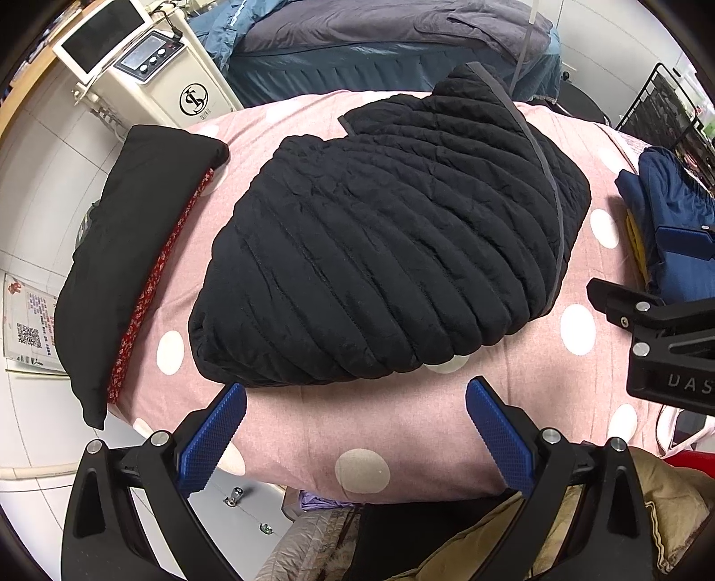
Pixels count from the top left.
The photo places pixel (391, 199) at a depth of 203 mm.
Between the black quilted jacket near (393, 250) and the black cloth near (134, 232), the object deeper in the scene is the black cloth.
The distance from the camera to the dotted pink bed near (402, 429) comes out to 306 mm.
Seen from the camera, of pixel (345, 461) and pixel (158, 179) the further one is pixel (158, 179).
